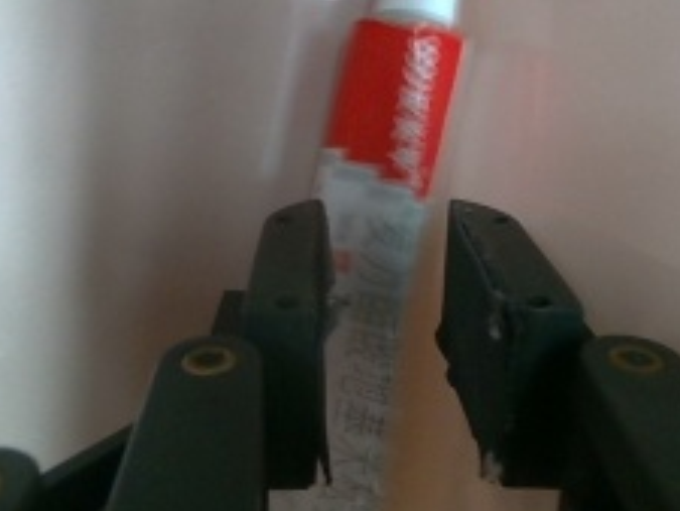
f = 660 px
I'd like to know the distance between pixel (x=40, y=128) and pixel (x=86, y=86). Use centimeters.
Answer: 1.0 centimeters
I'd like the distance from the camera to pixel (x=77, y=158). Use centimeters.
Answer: 11.0 centimeters
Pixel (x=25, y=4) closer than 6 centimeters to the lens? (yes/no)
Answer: no
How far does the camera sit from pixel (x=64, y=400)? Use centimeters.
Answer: 11.8 centimeters
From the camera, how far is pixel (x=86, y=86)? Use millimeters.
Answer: 109 millimeters
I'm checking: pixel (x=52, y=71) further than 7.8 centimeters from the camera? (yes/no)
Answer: yes
